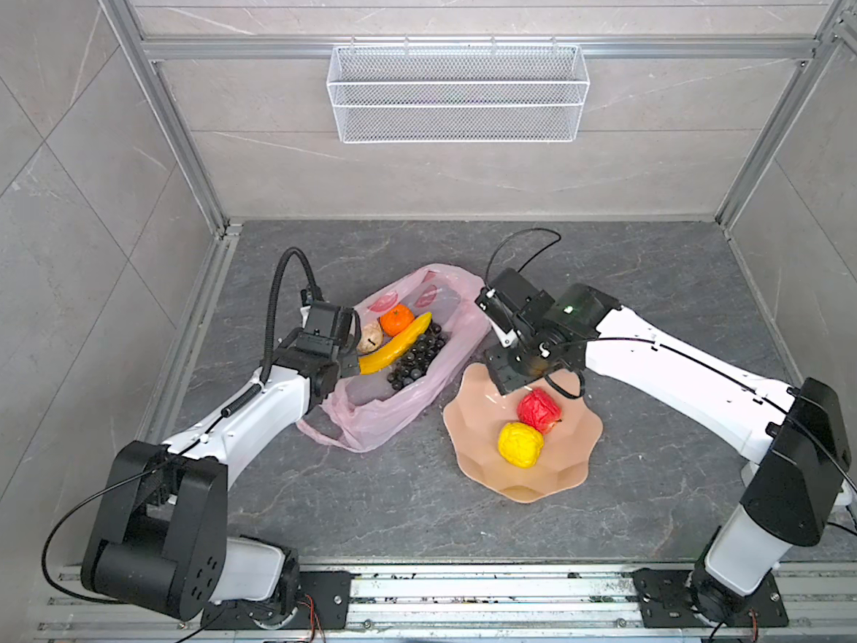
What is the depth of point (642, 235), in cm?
121.3
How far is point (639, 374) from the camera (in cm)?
52.7
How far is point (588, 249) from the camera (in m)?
1.183
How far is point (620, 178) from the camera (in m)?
1.189
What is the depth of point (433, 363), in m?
0.915
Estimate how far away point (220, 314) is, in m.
1.070
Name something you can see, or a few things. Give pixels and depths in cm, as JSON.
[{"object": "yellow fake lemon", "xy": [517, 441], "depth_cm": 83.8}]
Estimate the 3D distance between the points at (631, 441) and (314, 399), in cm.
55.8
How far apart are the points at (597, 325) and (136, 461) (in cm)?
43.8
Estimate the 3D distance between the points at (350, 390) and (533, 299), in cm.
47.4
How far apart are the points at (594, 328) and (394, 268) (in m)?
0.659
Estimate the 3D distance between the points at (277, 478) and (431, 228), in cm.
60.8
